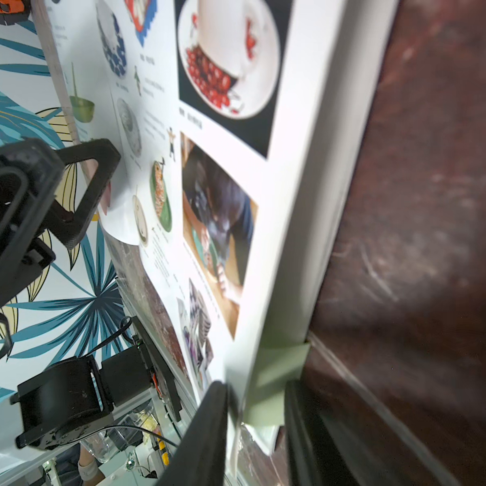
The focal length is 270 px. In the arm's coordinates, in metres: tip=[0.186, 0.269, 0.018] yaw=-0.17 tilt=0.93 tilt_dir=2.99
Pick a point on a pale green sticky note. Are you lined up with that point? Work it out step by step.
Pale green sticky note: pixel (279, 365)
Going straight down, the gripper lands at: (257, 394)
Error right in the image ≈ 0.006 m
Error up in the image ≈ 0.015 m
Image right, in the arm's axes = (cos(yaw), sin(yaw)) = (cos(-0.17), sin(-0.17)) = (0.986, -0.169)
Image up, in the arm's axes = (-sin(yaw), cos(yaw)) = (0.169, 0.986)
Move = error right × image right + error up × image up = 0.006 × (0.986, -0.169) + 0.015 × (0.169, 0.986) = (0.008, 0.014) m
New position = tip + move = (0.186, 0.269) + (0.008, 0.014) = (0.194, 0.283) m
Length of the move = √(0.008² + 0.014²) = 0.016 m
Lined up (within 0.02 m)? 0.016 < 0.02, so yes
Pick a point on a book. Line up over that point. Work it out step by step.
Book: pixel (225, 92)
Going straight down, the gripper lands at: (257, 394)
Error right in the image ≈ -0.019 m
Error up in the image ≈ 0.087 m
Image right, in the arm's axes = (cos(yaw), sin(yaw)) = (cos(-0.17), sin(-0.17)) = (0.986, -0.169)
Image up, in the arm's axes = (-sin(yaw), cos(yaw)) = (0.169, 0.986)
Move = error right × image right + error up × image up = -0.019 × (0.986, -0.169) + 0.087 × (0.169, 0.986) = (-0.004, 0.089) m
New position = tip + move = (0.186, 0.269) + (-0.004, 0.089) = (0.182, 0.358) m
Length of the move = √((-0.004)² + 0.089²) = 0.089 m
Lined up before moving (within 0.02 m)? 0.089 ≥ 0.02, so no
